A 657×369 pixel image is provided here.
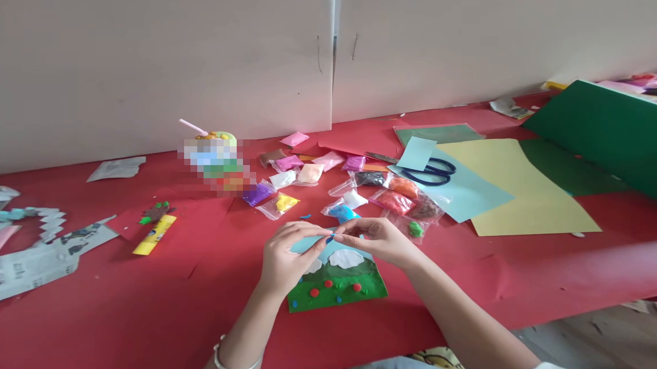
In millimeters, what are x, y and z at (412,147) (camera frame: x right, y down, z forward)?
(209, -125, 476)

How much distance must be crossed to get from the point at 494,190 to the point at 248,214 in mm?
506

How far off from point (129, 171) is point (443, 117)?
90.4 cm

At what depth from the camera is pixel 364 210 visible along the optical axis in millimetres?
384

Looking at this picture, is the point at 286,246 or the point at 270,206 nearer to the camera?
the point at 286,246

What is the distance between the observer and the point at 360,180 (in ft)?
1.325

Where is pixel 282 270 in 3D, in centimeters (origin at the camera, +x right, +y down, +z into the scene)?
(-5.6, 13.9, 22.6)

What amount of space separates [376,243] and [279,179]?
0.275 m

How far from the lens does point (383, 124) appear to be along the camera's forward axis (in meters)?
0.555

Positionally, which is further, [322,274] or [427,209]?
[427,209]

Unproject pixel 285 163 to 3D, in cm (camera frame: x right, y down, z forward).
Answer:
(-10.5, -6.8, 44.1)

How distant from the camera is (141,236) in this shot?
356 millimetres

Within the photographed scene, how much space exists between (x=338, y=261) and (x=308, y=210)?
0.132m

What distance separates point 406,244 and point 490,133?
1.672ft

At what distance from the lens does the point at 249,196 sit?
1.295ft

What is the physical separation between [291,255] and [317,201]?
0.177 m

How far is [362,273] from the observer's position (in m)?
0.309

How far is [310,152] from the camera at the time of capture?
0.493 metres

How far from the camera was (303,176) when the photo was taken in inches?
16.77

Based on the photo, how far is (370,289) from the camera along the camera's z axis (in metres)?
0.296

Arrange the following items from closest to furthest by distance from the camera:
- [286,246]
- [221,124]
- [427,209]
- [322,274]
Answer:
[286,246], [322,274], [427,209], [221,124]

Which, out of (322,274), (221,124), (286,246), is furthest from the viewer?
(221,124)

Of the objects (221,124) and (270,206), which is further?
(221,124)
